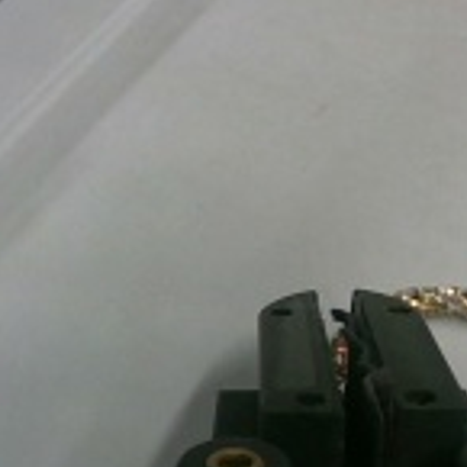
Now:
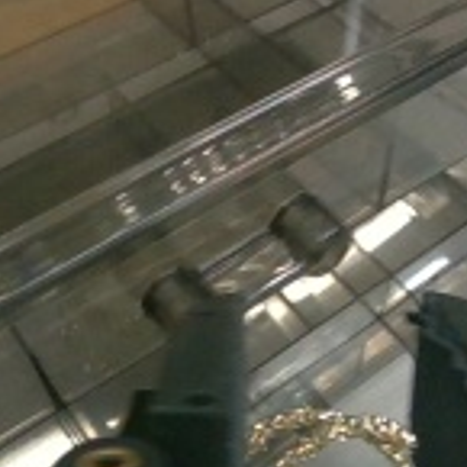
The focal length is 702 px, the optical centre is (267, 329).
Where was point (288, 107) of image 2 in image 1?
out of view
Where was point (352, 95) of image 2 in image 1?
out of view
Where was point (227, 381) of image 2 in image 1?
on the gripper
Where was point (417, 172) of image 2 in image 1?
out of view
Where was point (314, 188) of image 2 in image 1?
out of view
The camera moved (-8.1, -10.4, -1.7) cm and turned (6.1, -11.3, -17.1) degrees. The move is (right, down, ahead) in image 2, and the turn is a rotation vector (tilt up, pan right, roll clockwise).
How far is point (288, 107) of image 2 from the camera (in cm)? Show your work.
In image 1: out of view, so can't triangulate
Depth ≈ 10.8 cm
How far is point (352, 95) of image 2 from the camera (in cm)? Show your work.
In image 1: out of view, so can't triangulate
Depth ≈ 11.0 cm
